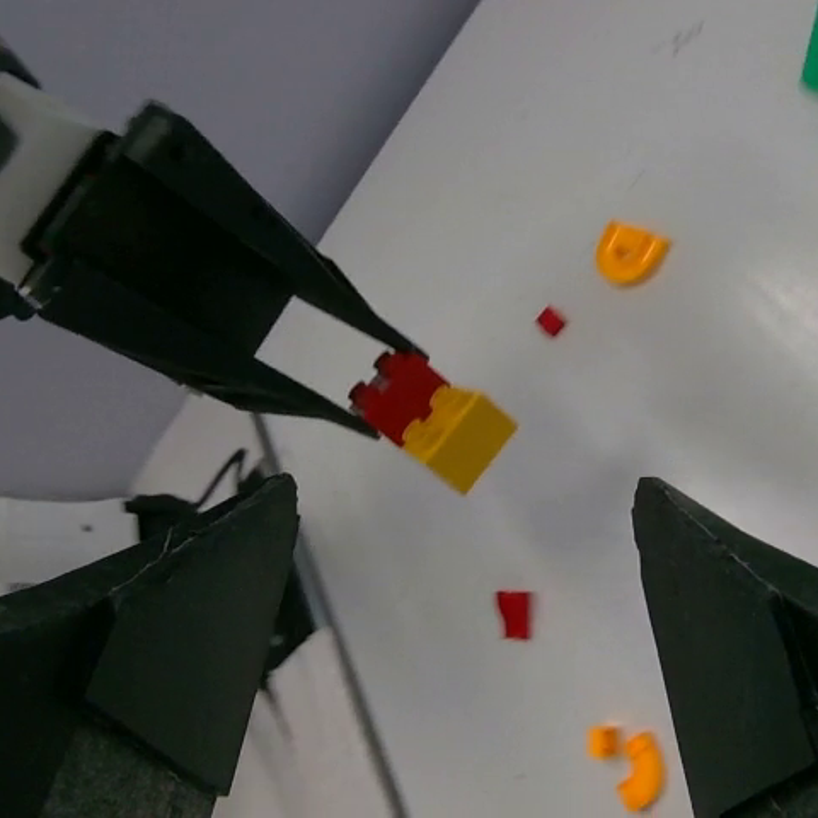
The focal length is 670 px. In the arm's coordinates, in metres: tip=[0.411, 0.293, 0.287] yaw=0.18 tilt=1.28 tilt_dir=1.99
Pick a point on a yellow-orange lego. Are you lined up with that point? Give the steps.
Yellow-orange lego: pixel (464, 433)
Going straight down, the gripper lands at: (809, 567)
Gap right in the picture ≈ -0.049 m
Gap up in the picture ≈ 0.033 m
Picture right, in the arm's axes = (cos(yaw), sin(yaw)) = (cos(0.18), sin(0.18)) = (0.984, 0.179)
Picture up, in the arm's axes = (-sin(yaw), cos(yaw)) = (-0.179, 0.984)
Move = gap right × picture right + gap up × picture up = -0.049 × (0.984, 0.179) + 0.033 × (-0.179, 0.984) = (-0.054, 0.024) m
Target = tip + move = (0.411, 0.293) + (-0.054, 0.024) = (0.357, 0.317) m
Length of the move = √((-0.054)² + 0.024²) = 0.059 m
Lined up (within 0.02 m)? 0.059 ≥ 0.02, so no
